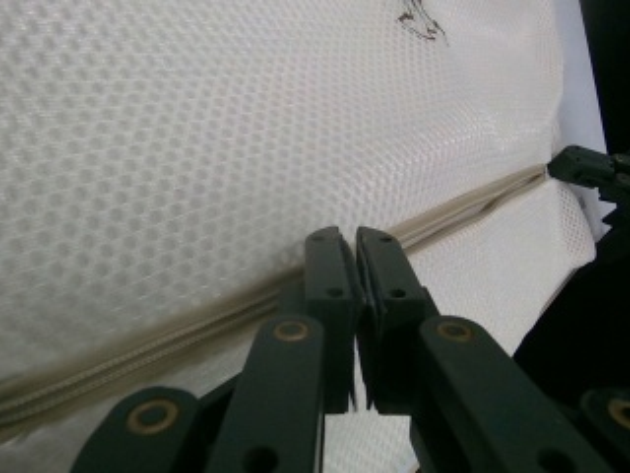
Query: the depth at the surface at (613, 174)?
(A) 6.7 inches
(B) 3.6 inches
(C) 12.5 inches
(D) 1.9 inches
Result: C
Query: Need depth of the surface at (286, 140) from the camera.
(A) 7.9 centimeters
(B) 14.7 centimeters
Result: B
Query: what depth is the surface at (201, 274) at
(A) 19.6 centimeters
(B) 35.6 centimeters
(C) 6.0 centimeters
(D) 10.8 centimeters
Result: D
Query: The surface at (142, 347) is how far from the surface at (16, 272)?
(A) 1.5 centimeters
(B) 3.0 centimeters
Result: B
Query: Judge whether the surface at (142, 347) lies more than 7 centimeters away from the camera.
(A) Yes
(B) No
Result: A
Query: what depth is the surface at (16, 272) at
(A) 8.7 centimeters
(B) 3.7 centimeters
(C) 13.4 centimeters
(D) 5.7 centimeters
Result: A
